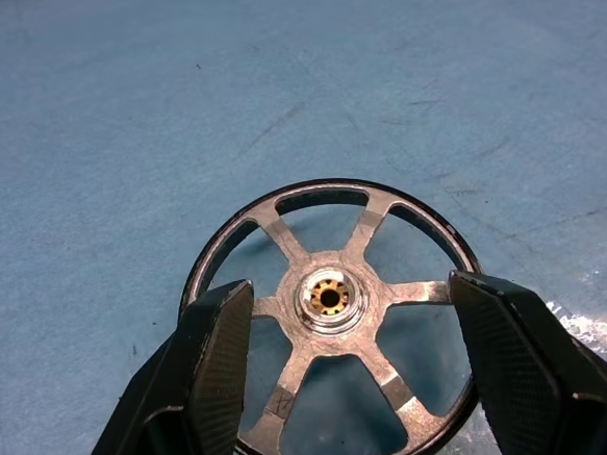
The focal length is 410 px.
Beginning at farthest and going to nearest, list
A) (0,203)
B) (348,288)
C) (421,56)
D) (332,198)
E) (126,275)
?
(421,56) → (0,203) → (126,275) → (332,198) → (348,288)

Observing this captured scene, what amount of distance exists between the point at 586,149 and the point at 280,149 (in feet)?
0.458

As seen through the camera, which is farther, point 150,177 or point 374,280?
point 150,177

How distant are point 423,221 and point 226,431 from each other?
0.077 metres

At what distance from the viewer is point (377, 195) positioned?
0.119m

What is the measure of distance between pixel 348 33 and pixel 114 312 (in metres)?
0.192

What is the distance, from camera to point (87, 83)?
0.716 ft

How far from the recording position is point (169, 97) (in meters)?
0.211

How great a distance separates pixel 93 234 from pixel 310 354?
0.110 meters

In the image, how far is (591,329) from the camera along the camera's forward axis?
136mm

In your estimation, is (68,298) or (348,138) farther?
(348,138)

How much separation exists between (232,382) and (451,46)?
0.717ft

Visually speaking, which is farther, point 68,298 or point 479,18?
point 479,18

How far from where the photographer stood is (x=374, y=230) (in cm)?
11.4

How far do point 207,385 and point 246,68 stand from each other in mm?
189

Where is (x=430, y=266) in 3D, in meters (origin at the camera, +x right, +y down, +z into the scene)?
(0.047, 0.014, 0.151)

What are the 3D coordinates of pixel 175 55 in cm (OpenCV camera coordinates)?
(-7.1, -9.6, 22.9)

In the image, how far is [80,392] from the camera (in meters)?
0.133

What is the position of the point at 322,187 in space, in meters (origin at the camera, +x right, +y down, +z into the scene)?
(0.006, -0.012, 0.126)

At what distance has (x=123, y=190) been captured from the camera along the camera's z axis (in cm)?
17.9

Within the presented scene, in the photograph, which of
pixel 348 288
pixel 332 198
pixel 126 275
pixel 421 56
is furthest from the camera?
pixel 421 56

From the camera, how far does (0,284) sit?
15.5cm

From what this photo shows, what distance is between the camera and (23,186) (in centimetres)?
18.1
